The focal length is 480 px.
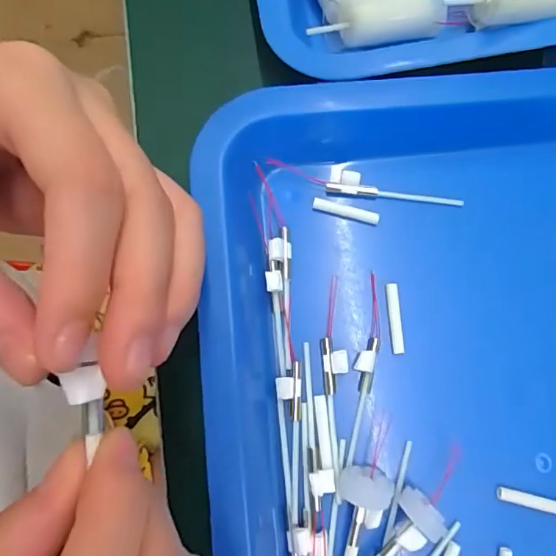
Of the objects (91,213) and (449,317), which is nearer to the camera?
(91,213)

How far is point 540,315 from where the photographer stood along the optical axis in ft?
0.674

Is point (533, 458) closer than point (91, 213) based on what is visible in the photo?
No

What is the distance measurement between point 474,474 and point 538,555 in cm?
3.9

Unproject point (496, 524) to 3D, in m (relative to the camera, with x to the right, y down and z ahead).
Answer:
(0.089, 0.099, 0.187)

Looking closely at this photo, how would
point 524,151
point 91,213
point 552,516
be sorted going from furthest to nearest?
point 524,151 > point 552,516 > point 91,213

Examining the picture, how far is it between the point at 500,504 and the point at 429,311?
0.083m

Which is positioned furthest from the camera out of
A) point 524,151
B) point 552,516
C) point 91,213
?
point 524,151

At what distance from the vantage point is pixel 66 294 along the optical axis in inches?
4.55

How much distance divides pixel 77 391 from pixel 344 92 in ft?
0.492

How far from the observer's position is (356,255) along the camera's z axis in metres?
0.213

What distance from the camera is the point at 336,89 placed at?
0.200 m

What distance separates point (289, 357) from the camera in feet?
0.677

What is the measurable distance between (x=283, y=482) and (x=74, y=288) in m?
0.122

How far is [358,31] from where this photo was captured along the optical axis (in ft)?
0.675

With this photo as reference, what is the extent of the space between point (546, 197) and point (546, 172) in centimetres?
1.3

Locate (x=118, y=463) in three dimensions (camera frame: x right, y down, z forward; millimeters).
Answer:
(-37, 44, 123)

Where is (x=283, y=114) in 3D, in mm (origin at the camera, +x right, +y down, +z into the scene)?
(3, -68, 199)

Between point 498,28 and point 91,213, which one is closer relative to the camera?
point 91,213

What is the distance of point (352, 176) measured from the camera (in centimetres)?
21.3

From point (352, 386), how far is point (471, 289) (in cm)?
7.0

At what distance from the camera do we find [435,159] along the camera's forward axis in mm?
218

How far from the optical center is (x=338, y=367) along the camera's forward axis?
7.84 inches
